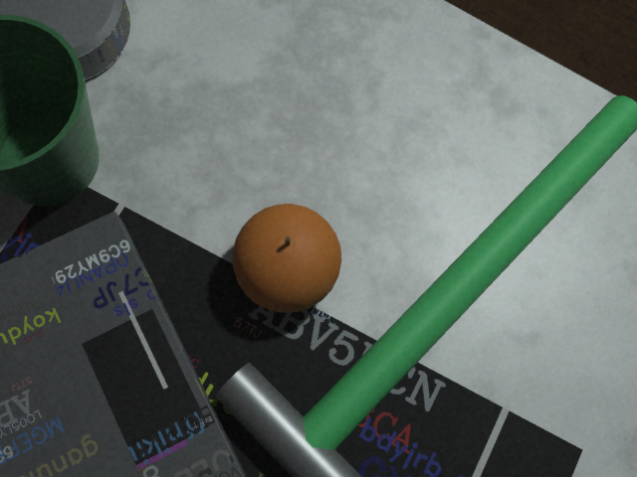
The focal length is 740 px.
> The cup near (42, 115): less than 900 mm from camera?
Yes
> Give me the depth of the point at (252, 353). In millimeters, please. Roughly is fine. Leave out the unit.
435
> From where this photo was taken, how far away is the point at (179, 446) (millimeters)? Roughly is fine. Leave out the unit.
394
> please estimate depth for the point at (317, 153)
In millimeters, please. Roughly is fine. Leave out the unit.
474
